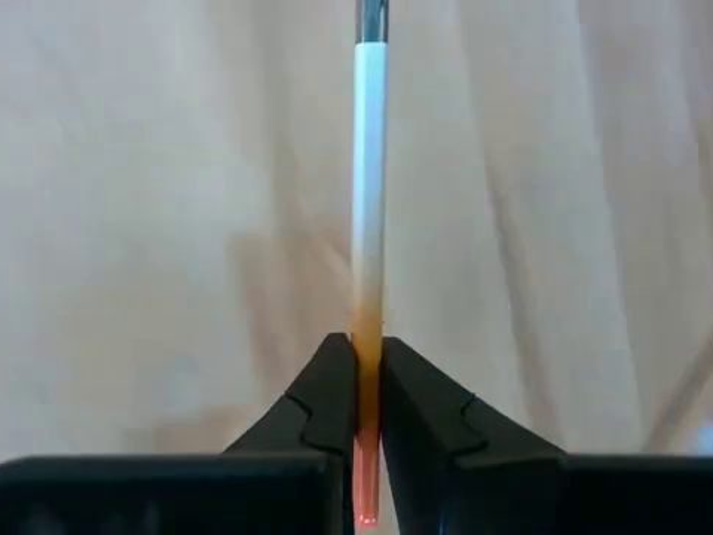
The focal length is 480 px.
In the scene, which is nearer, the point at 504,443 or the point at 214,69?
the point at 504,443

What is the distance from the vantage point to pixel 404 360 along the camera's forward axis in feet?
0.30

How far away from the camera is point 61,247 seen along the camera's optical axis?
4.86 inches

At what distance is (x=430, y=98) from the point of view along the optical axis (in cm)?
15.7

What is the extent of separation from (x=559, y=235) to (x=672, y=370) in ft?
0.24

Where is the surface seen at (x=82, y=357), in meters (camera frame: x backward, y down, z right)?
(-0.125, 0.025, -0.075)

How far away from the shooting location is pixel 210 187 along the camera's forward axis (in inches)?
5.33

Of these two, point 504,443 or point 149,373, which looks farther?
point 149,373

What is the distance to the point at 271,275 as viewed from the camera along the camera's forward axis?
0.463 feet

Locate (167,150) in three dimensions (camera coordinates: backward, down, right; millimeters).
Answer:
(-132, -33, -53)

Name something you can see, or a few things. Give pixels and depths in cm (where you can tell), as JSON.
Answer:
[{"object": "slim utensil handle", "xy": [369, 177]}, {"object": "orange stretch", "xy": [366, 330], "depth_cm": 9.1}]

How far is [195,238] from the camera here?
134mm

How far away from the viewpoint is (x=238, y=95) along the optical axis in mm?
138

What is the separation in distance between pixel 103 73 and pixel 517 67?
0.13m

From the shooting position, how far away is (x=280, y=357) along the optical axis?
14.2 centimetres

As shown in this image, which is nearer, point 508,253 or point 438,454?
point 438,454

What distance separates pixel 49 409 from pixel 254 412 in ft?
0.18

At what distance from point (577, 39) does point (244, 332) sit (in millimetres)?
152
